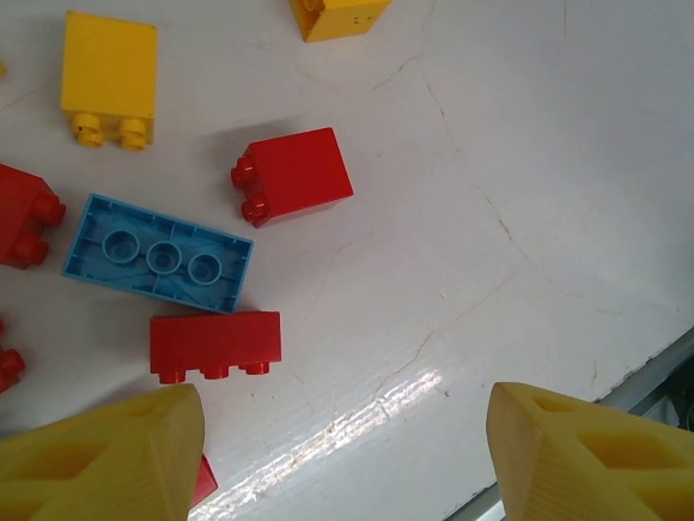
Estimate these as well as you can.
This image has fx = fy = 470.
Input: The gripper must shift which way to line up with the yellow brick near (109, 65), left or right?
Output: left
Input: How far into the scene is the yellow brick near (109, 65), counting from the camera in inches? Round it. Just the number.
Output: 7
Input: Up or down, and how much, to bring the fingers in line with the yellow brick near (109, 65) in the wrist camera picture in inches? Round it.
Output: 2 up
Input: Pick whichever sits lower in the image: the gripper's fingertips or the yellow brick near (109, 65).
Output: the gripper's fingertips
